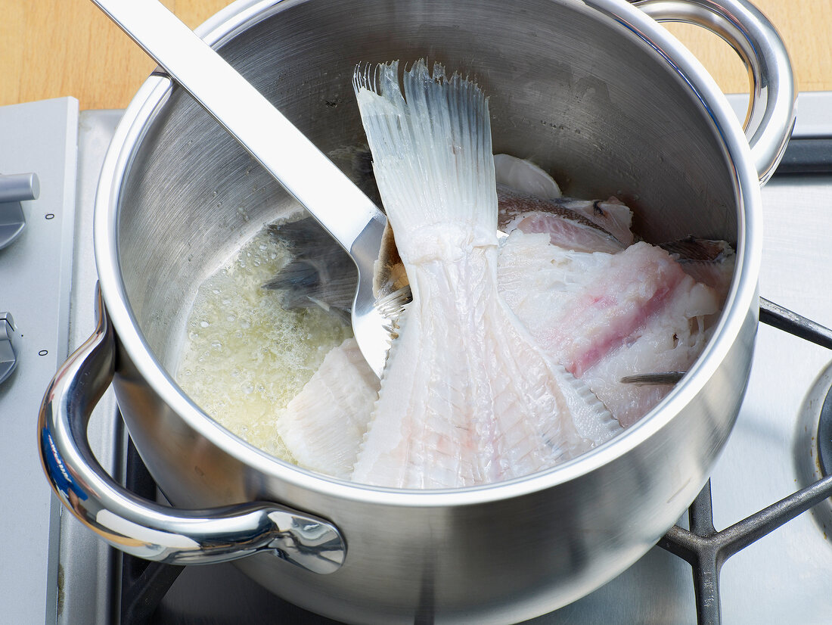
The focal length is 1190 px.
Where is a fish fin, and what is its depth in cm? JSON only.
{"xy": [430, 150], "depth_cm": 50.1}
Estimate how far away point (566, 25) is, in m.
0.472
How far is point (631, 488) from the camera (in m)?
0.371
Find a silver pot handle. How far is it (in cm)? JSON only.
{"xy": [146, 514], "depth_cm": 36.0}
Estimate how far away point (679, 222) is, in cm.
49.6
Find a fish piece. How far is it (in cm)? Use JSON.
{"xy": [456, 307], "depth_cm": 46.1}
